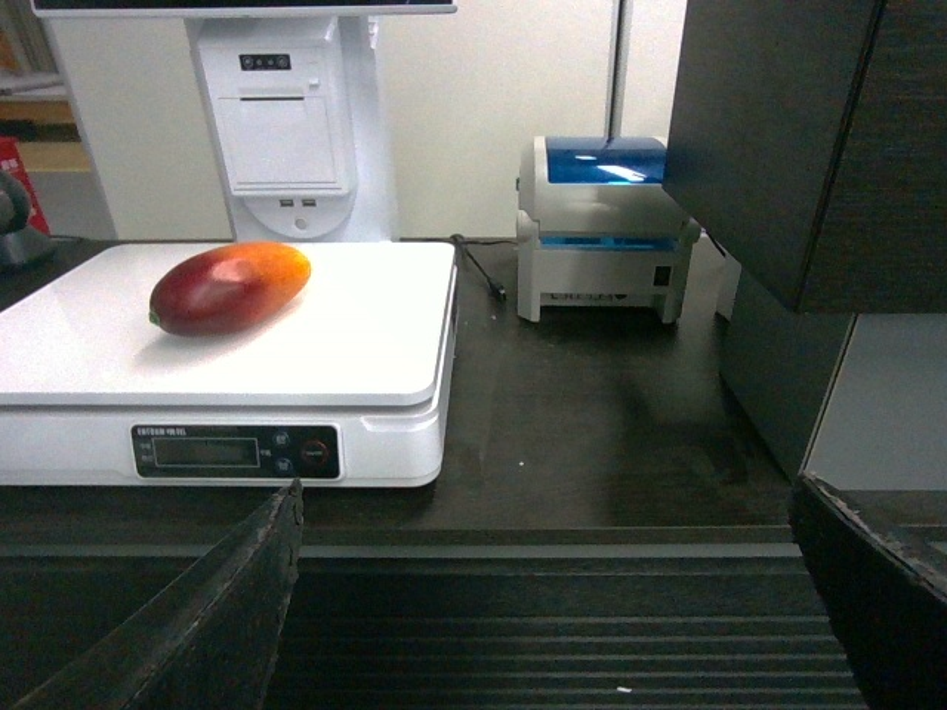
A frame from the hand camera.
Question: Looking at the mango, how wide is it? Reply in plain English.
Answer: The mango measures 6.2 cm across.

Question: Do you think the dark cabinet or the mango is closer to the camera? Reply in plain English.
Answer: Of the dark cabinet and the mango, the one in front from the camera's view is the dark cabinet.

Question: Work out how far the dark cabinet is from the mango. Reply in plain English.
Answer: The actual distance between the dark cabinet and the mango is close to 34.6 cm.

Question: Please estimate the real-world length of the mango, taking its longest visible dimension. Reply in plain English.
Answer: The longest measurement of the mango is around 10.9 cm.

